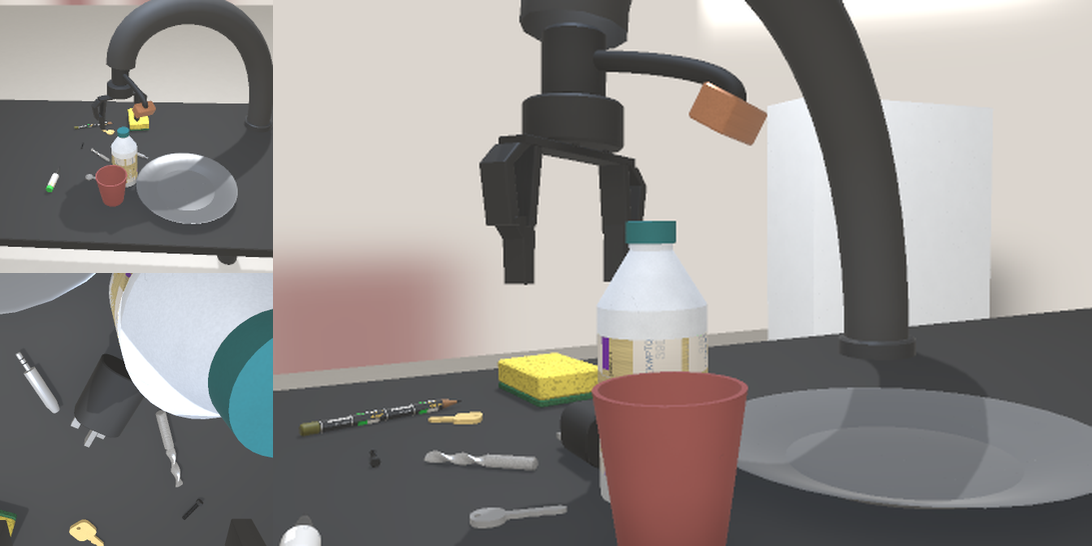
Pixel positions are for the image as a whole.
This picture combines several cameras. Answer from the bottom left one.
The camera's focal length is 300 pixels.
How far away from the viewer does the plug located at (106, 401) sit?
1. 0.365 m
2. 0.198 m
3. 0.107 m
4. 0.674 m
2
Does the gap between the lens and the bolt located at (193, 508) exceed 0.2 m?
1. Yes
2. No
1
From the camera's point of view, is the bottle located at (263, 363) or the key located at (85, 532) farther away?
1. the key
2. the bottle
1
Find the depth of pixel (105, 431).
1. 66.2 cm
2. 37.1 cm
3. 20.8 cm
3
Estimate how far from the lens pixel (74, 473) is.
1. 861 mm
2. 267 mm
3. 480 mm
2
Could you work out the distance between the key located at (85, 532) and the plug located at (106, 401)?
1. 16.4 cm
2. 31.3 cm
1
